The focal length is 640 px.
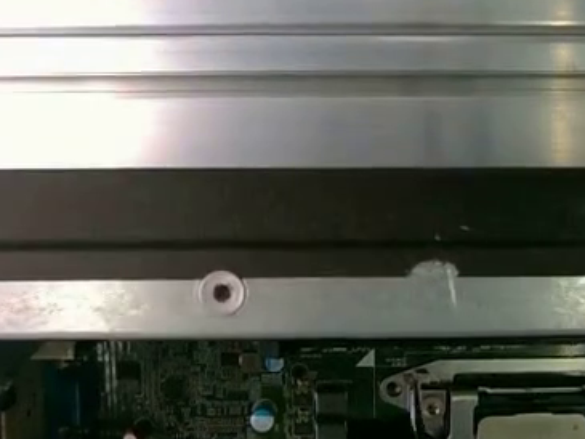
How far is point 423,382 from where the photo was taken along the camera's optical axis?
217 mm

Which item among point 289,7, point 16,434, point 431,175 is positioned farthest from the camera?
point 289,7

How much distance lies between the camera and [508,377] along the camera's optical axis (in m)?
0.21

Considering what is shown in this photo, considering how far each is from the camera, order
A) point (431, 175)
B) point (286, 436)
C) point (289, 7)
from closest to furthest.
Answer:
point (431, 175)
point (286, 436)
point (289, 7)

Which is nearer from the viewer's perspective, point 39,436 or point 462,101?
point 39,436

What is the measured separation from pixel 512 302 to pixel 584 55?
20.8 cm

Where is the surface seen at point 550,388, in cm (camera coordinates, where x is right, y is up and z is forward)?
(8.8, -5.8, 21.3)

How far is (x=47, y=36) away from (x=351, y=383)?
6.82 inches

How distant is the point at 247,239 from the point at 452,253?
0.073ft

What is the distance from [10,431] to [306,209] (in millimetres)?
162

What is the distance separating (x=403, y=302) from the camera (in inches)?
2.72

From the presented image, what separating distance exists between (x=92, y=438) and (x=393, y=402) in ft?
0.34

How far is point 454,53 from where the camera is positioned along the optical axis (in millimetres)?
243

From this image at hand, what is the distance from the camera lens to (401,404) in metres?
0.22

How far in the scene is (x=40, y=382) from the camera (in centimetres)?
21.0

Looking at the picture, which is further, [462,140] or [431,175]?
[462,140]

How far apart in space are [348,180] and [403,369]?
6.47 inches

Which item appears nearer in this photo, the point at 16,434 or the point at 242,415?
the point at 16,434

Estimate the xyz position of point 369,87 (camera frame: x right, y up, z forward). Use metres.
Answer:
(0.030, 0.051, 0.245)

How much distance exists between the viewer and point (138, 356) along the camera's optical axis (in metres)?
0.22

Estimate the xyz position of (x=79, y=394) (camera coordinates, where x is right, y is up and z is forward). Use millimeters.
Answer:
(-71, -58, 220)

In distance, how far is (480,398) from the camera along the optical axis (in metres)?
0.21

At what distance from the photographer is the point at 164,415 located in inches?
8.82
